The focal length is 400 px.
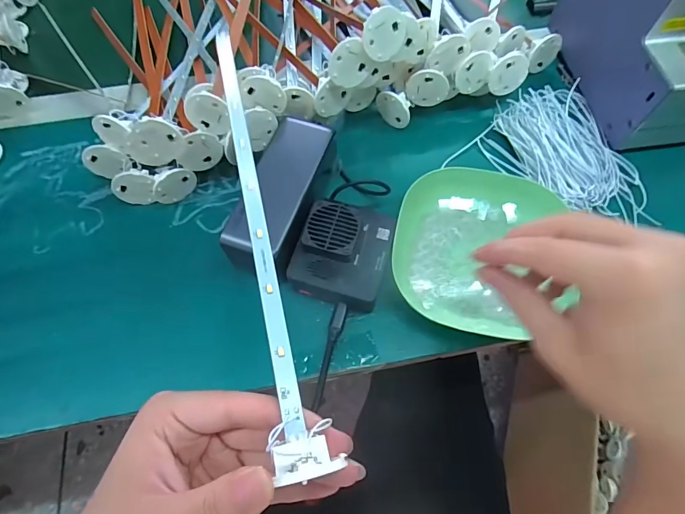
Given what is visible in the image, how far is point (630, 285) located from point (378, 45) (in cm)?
25.5

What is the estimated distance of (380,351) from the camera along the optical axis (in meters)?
0.311

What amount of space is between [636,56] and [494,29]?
121 mm

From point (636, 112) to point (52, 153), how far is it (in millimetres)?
543

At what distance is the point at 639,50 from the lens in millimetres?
334

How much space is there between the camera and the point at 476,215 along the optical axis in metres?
0.353

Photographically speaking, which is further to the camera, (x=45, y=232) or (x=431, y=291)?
(x=45, y=232)

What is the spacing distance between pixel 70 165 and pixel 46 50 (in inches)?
8.39

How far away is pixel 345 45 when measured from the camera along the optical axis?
31.6cm

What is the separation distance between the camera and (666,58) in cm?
32.2

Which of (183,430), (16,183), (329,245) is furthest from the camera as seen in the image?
(16,183)

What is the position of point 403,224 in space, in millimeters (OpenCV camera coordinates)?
(51, -27, 331)

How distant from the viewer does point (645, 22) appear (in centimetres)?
32.5

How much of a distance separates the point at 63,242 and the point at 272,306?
0.267 meters

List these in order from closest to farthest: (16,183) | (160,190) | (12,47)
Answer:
(160,190) → (16,183) → (12,47)

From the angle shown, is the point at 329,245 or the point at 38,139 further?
the point at 38,139

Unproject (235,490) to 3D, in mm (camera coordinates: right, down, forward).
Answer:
(-42, 91, 155)

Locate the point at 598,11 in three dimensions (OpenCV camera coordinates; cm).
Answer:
(23.9, -22.8, 37.2)

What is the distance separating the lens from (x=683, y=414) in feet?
0.585

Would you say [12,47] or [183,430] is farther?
[12,47]

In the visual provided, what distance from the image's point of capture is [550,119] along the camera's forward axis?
0.383m

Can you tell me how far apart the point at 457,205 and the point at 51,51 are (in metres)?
0.522

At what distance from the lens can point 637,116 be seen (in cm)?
34.6
